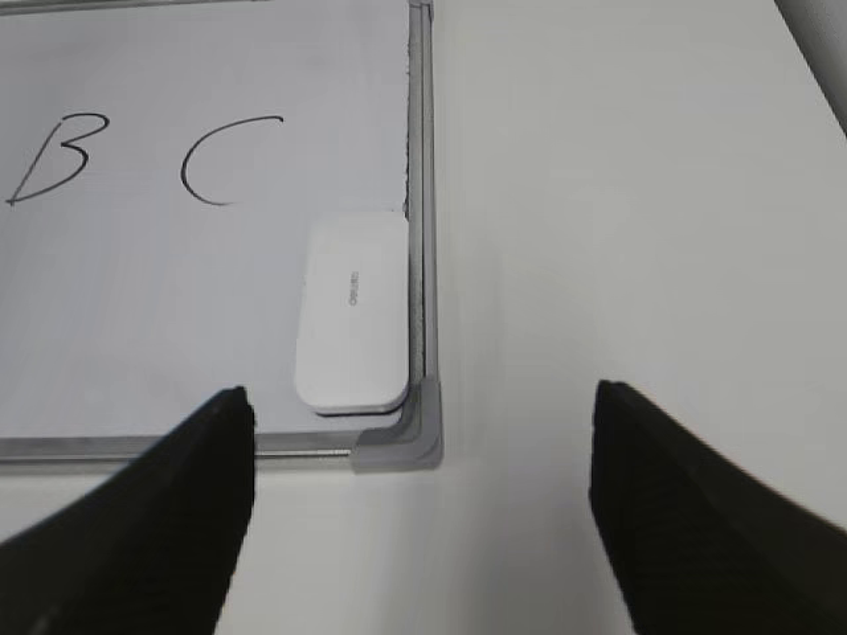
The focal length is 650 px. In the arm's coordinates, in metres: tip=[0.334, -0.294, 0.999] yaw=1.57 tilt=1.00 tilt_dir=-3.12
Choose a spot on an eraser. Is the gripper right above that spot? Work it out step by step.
Eraser: at (351, 311)
Spot straight below the gripper: (431, 601)
Offset right in the image ~ -0.042 m
Offset up in the image ~ 0.147 m
Image right, in the arm's axes = (cos(yaw), sin(yaw)) = (cos(1.57), sin(1.57)) = (0.001, 1.000)
Image up, in the arm's axes = (-sin(yaw), cos(yaw)) = (-1.000, 0.001)
Move = offset right * image right + offset up * image up = -0.042 * (0.001, 1.000) + 0.147 * (-1.000, 0.001) = (-0.147, -0.042) m
New position = tip + move = (0.334, -0.294) + (-0.147, -0.042) = (0.187, -0.336) m
Distance to move = sqrt((-0.147)**2 + (-0.042)**2) = 0.153 m
Lined up (within 0.02 m)? 0.153 >= 0.02, so no
